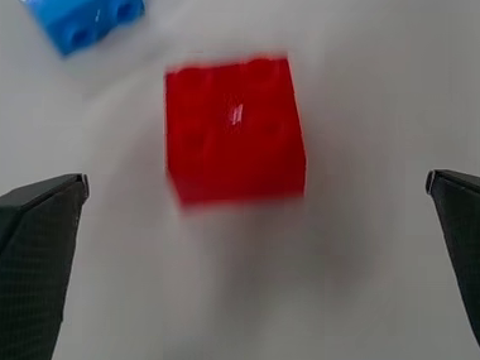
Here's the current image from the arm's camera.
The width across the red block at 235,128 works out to 3.3 centimeters.
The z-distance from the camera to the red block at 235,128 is 12.0 centimeters.
